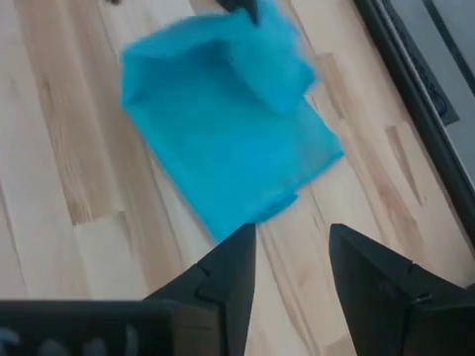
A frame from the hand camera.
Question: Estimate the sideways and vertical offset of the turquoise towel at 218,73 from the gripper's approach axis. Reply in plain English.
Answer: Aligning the claw with the turquoise towel at 218,73 in the gripper's frame takes 6.0 centimetres left and 4.1 centimetres up.

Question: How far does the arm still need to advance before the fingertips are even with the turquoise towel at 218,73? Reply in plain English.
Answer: Ignoring sideways offset, the turquoise towel at 218,73 is ahead of the fingertips along the gripper's axis by 27.4 centimetres.

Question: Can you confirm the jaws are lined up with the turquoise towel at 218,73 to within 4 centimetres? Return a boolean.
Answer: false

